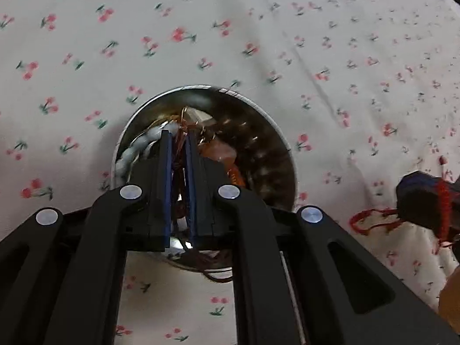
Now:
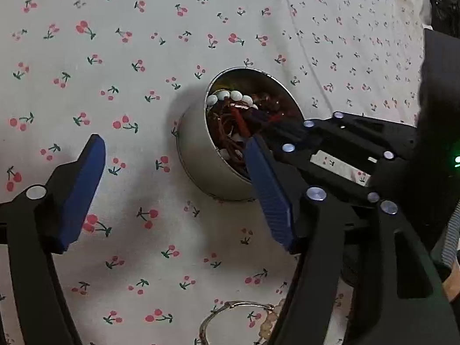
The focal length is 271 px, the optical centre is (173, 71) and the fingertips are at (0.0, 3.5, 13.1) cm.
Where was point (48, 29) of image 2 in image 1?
out of view
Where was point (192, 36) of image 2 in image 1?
[121, 46]
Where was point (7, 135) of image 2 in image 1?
out of view
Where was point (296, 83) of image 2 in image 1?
[276, 81]
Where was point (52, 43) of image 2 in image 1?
out of view
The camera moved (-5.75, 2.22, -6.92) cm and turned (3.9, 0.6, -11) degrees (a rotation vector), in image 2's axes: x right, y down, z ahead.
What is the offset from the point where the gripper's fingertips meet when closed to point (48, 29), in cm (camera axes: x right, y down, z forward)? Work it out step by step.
In image 1: out of view, so can't triangulate
Depth ≈ 20.6 cm
Right of the camera ≈ -10.3 cm
Down from the camera ≈ -3.5 cm
Offset = (right, down, depth) - fingertips = (-10.3, -3.5, 20.6) - (0.0, 3.5, 13.1) = (-10.3, -7.0, 7.5) cm
If I closed now, would that point be between the fingertips? no
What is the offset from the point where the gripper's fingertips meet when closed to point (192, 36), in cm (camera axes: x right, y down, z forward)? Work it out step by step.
In image 1: (121, 46)
Lens distortion: small
Without the rotation = (121, 46) rotated by (-3.9, -0.6, 11) degrees = (122, 55)
Disparity in x = 122 - 192 = -70 px
Pixels from centre = 122 - 173 = -51 px
Depth = (focal length * move right - pixels from centre * move ahead) / disparity = (271 * (-5.75) - (-51) * (-6.92)) / (-70) = (-1558.25 - 352.92) / (-70) = -1911.17 / (-70) = 27.3 cm
Right of the camera = (x - centre x) * depth / focal length = (192 - 173) * 27.3 / 271 = 1.9 cm
Down from the camera = (y - centre y) * depth / focal length = (36 - 71) * 27.3 / 271 = -3.5 cm
Offset = (right, down, depth) - fingertips = (1.9, -3.5, 27.3) - (0.0, 3.5, 13.1) = (1.9, -7.0, 14.2) cm
If I closed now, would that point be between the fingertips? no
